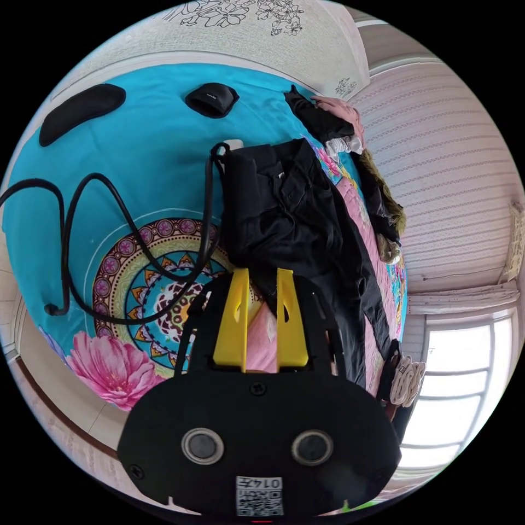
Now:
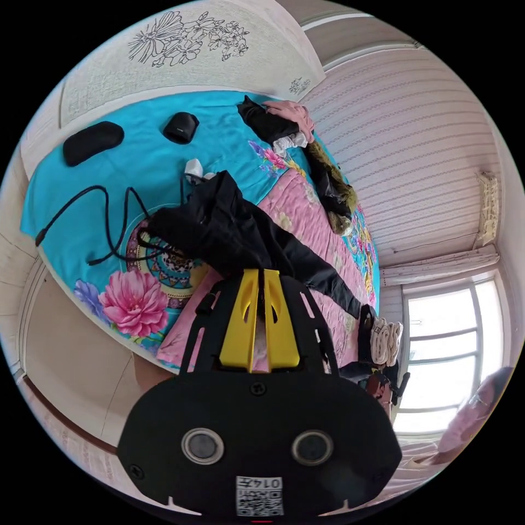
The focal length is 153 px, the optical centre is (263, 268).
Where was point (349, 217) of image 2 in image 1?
[398, 244]
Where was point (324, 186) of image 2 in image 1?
[376, 203]
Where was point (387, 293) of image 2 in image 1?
[410, 322]
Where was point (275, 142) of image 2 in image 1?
[328, 142]
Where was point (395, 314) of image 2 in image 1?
[416, 346]
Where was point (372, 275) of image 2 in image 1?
[402, 305]
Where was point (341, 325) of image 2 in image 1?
[372, 365]
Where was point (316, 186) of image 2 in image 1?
[366, 202]
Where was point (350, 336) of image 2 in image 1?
[376, 376]
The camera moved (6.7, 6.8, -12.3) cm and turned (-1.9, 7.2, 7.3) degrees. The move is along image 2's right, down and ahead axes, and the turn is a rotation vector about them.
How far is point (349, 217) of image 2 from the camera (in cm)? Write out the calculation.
Match in image 1: (398, 244)
Lens distortion: too large to triangulate
Depth by eye ≈ 72.7 cm
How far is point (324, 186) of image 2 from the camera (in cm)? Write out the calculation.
Match in image 1: (376, 203)
Lens distortion: too large to triangulate
Depth by eye ≈ 70.4 cm
